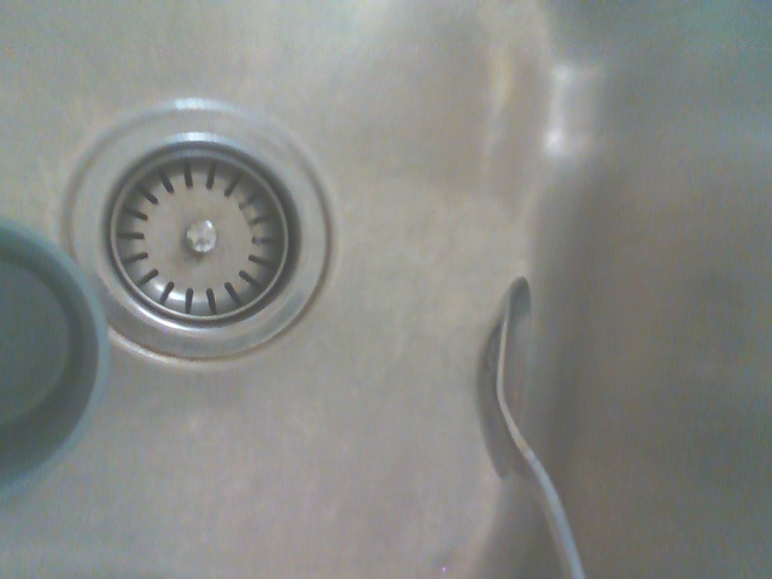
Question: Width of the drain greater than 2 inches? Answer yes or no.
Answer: Yes

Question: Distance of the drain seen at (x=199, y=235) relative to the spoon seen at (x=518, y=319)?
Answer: Looks like 6.2 inches.

